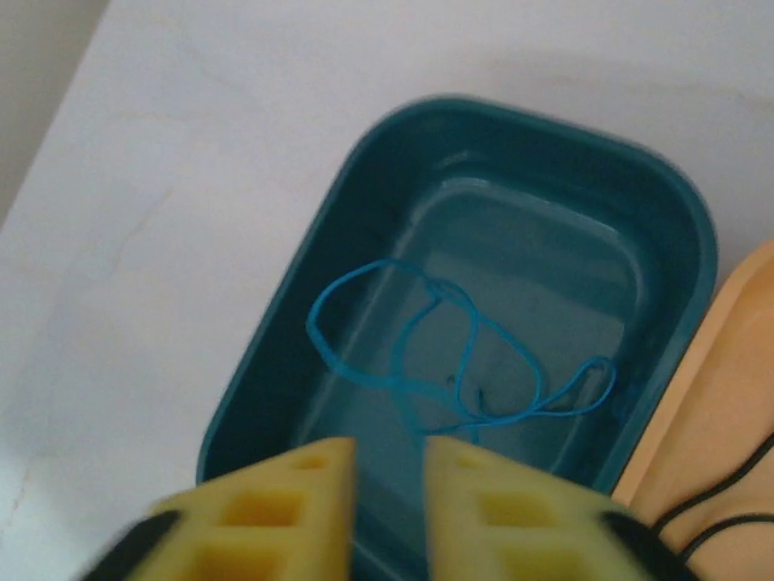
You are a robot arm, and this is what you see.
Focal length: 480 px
Is the claim 'the smaller teal bin at (573, 235) is not on the left side of the photo' correct?
yes
Would the orange bin at (714, 416) be right of centre in a horizontally flipped copy of this image?
no
Hit the orange bin at (714, 416) sideways toward the farthest side edge of the frame. Which way is that, right or left?
left
